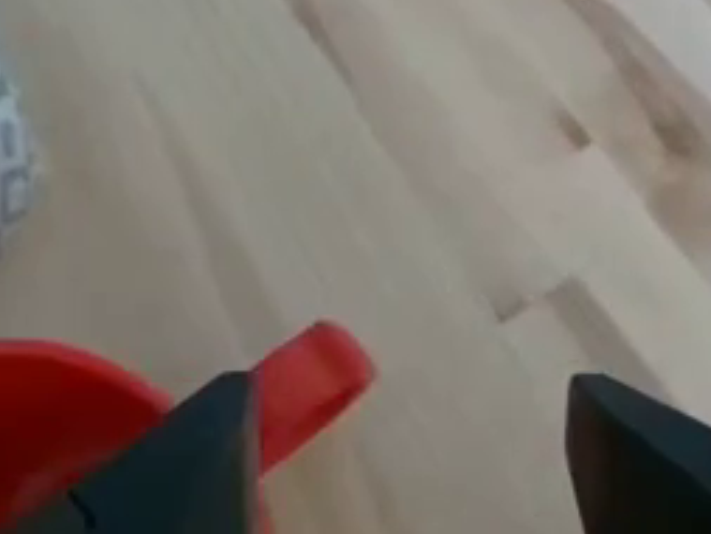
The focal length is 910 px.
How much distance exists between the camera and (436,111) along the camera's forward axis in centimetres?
42.4

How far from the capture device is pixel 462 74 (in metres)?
0.43

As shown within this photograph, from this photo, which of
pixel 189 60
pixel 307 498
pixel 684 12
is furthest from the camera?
pixel 684 12

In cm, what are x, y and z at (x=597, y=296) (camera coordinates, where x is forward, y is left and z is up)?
(40.3, -10.6, -1.3)

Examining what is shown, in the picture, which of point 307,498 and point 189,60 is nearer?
point 307,498

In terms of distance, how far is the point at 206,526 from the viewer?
0.08 metres

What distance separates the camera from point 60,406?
0.591ft

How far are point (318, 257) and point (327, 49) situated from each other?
0.658ft

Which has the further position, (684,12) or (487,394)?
(684,12)

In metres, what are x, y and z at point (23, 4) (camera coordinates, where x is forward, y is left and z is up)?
(0.275, 0.101, 0.080)

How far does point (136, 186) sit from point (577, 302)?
21.6 cm

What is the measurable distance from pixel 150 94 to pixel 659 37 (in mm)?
268

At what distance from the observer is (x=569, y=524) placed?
23.9cm

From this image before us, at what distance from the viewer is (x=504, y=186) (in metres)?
0.41

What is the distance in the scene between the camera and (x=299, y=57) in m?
0.27

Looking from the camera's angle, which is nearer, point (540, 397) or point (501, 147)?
point (540, 397)

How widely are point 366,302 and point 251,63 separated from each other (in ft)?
0.26

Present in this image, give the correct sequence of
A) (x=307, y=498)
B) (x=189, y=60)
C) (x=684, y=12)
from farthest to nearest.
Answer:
1. (x=684, y=12)
2. (x=189, y=60)
3. (x=307, y=498)

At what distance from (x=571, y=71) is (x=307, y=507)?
267 millimetres

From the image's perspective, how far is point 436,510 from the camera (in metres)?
0.24

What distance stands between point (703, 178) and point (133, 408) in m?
0.33

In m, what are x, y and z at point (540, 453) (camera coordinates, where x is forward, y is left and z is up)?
(0.243, -0.049, -0.049)

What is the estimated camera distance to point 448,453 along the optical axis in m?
0.24
